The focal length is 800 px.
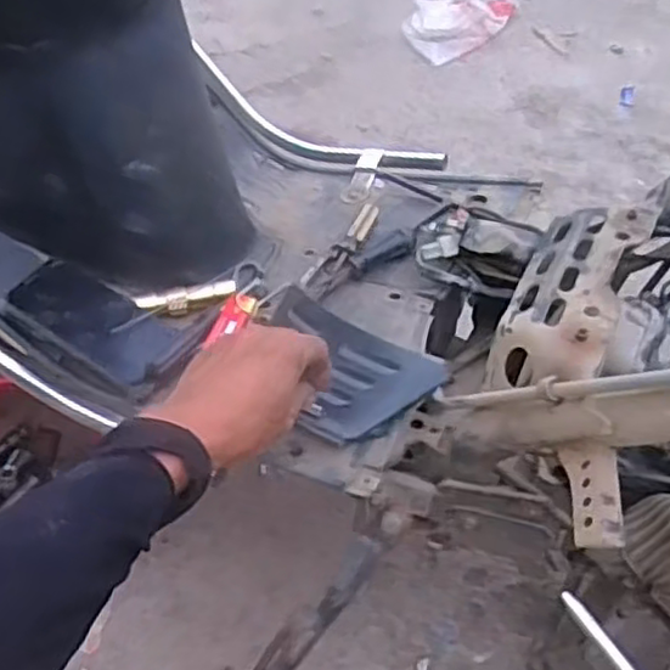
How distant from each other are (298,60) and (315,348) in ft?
4.07

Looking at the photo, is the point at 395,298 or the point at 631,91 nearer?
the point at 395,298

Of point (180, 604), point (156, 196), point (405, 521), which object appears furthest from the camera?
point (180, 604)

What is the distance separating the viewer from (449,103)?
1484 mm

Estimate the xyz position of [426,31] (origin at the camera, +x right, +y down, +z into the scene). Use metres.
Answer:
(0.184, -0.613, 1.612)

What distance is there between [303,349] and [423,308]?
22.9 centimetres

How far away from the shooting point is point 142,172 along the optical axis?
740 mm

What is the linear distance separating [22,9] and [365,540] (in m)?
0.50

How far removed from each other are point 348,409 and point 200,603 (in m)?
0.42

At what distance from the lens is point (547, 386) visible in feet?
1.78

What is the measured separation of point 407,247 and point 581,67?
0.94 meters

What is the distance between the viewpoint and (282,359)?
0.54 m

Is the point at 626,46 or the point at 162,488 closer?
the point at 162,488

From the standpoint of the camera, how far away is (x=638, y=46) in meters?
1.56

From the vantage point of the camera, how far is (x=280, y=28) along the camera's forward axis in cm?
175.7

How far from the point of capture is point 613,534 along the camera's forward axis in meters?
0.48

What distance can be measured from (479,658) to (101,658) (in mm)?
406

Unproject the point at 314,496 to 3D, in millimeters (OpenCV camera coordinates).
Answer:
(-25, 195, 969)

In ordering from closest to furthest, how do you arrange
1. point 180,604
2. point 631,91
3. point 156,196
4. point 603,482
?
point 603,482, point 156,196, point 180,604, point 631,91

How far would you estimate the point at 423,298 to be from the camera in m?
0.76

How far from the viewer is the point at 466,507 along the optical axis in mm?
670

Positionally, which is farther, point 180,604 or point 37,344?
point 180,604

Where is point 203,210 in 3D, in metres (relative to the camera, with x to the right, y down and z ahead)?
(-0.129, -0.122, 0.793)
